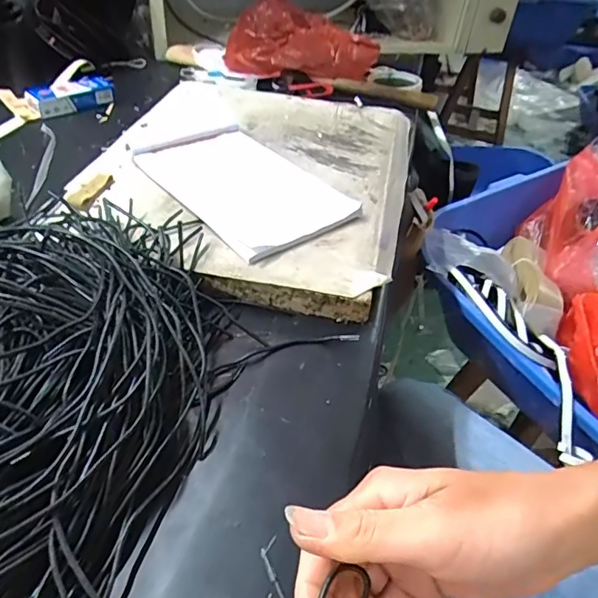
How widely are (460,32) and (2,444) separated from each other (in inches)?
42.46

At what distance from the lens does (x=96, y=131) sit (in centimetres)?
63.9

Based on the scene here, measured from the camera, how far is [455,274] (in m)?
0.606

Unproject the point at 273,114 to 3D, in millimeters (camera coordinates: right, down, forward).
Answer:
(-32, -234, 649)

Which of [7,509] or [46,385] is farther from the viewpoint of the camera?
[46,385]

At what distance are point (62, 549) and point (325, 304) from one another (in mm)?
237

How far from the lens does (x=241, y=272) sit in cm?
40.0

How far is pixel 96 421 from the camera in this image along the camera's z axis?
0.272 m

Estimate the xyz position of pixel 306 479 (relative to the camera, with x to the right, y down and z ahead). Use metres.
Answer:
(0.005, 0.106, 0.298)

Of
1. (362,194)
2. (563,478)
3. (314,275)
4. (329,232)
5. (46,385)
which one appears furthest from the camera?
(362,194)

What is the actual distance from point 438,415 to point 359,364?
0.164m

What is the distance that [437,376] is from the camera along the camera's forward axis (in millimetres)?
1296

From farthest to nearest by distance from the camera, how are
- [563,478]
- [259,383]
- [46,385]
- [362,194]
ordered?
[362,194] > [259,383] > [46,385] > [563,478]

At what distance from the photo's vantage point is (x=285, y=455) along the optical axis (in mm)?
307

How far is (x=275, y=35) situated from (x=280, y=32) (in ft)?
0.045

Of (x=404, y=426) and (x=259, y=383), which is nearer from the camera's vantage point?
(x=259, y=383)

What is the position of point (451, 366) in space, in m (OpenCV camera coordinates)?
(0.382, 0.170, 1.279)

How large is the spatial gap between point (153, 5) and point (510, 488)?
2.928ft

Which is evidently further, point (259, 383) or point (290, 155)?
point (290, 155)

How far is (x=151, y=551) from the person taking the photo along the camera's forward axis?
26.6cm

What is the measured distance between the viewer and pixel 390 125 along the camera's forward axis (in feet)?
2.103

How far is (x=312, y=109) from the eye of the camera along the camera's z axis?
0.668 meters

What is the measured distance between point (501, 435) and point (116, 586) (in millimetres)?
366
